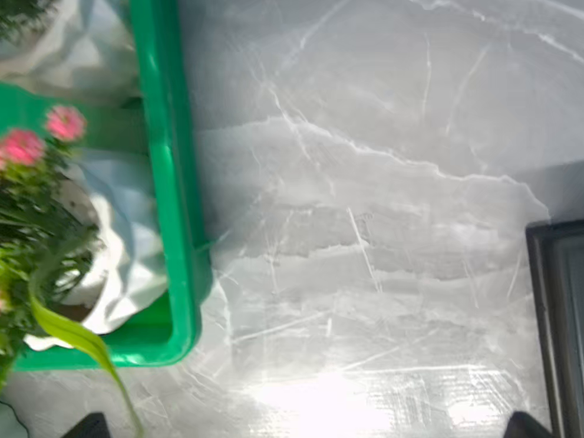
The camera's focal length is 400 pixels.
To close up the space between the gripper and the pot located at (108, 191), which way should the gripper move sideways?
left
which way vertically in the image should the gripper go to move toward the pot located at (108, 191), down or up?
up
